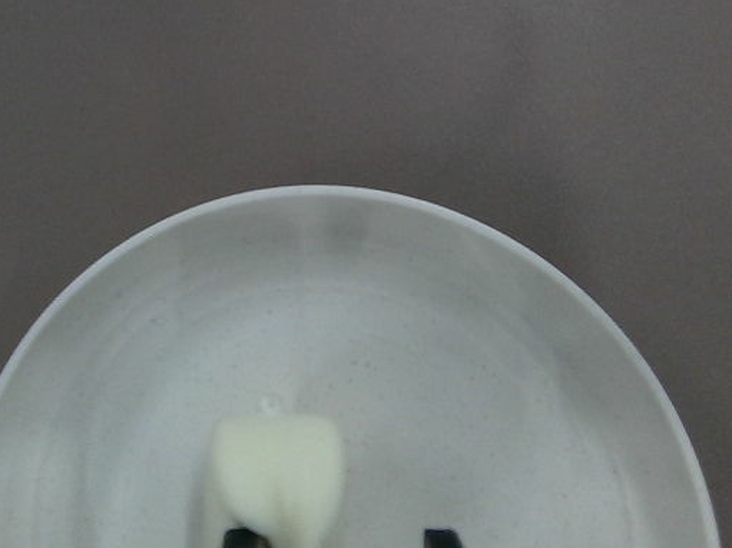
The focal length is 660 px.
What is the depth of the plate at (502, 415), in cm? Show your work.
Physical size ≈ 17.1 cm
Edge pixels: (6, 367), (646, 367)
Size in the image = 646 - 6 = 640 px
Depth = focal length · physical size / size in the image = 660 · 17.1 / 640 = 17.6 cm
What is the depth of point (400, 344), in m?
0.196
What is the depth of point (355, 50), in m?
0.212
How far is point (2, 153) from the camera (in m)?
0.221
